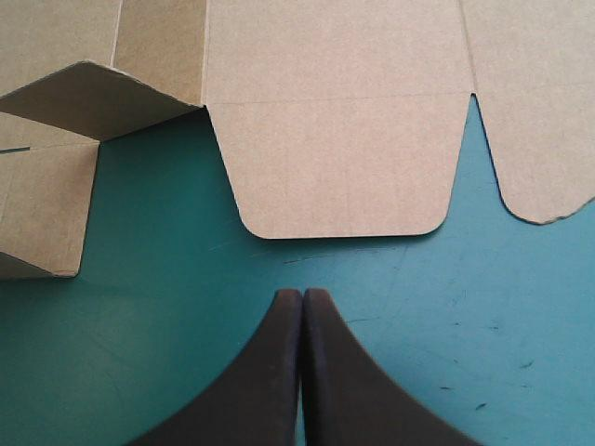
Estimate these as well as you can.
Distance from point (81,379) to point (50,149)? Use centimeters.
17.6 cm
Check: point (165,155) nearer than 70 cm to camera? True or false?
true
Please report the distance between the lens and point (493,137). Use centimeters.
29.5 cm
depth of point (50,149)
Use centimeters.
35.8 cm
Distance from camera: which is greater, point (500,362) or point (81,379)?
point (81,379)
